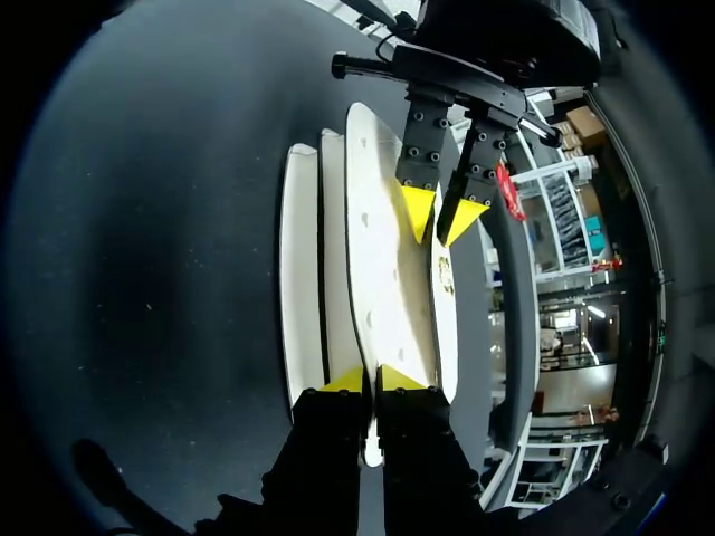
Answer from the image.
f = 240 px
Operator: If you stretched a string from the point at (384, 214) straight to the point at (198, 432), how long would it be? Use a full sentence.
Robot: The 3D distance between the point at (384, 214) and the point at (198, 432) comes to 164 millimetres.
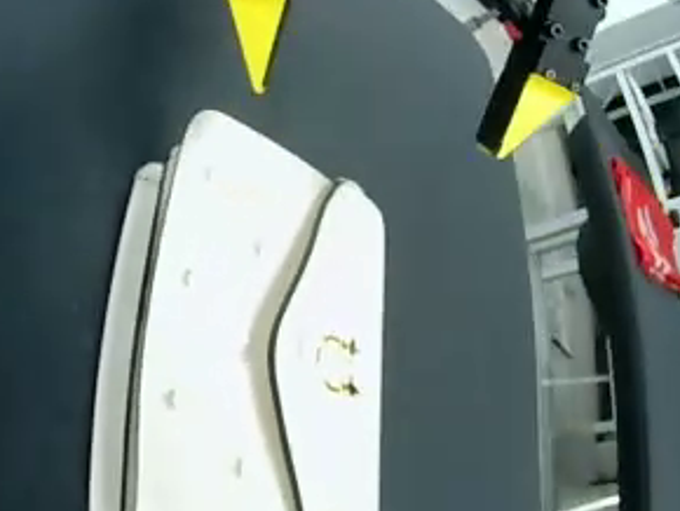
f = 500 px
Operator: If you stretched a string from the point at (662, 223) straight to the point at (655, 1), how long would it be? Use a full sentence.
Robot: The 3D distance between the point at (662, 223) and the point at (655, 1) comes to 2384 millimetres.
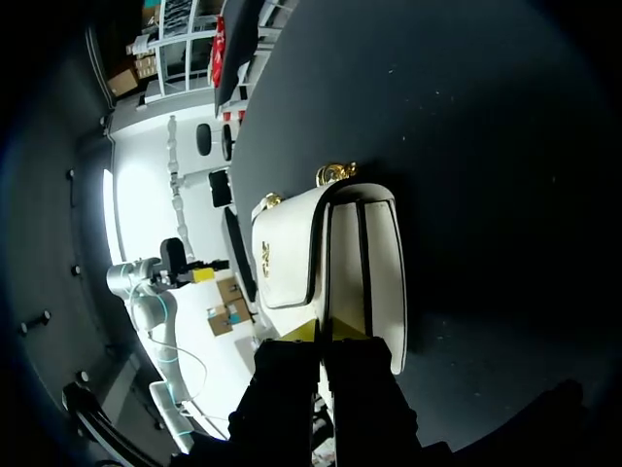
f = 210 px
Operator: If you stretched a string from the point at (196, 233) straight to the point at (181, 222), how long would it be? Use a full sentence.
Robot: The 3D distance between the point at (196, 233) and the point at (181, 222) comes to 962 millimetres.
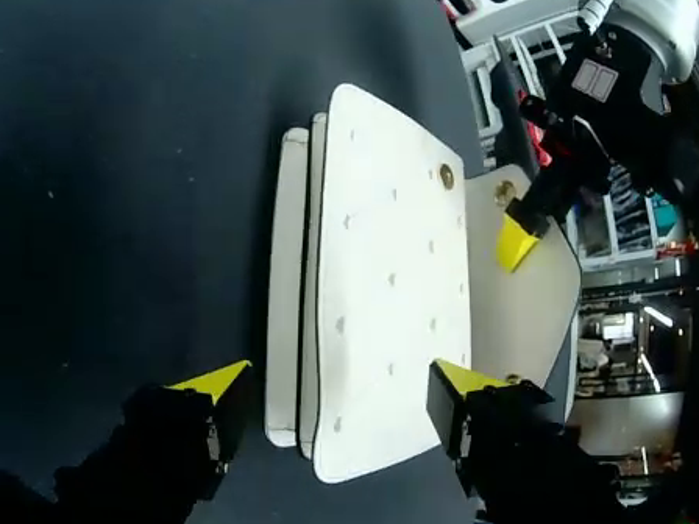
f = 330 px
Operator: If you stretched a string from the point at (404, 122) straight to the point at (161, 77), how long would it be? Use a full sentence.
Robot: The 3D distance between the point at (404, 122) and the point at (161, 77) comes to 144 millimetres.
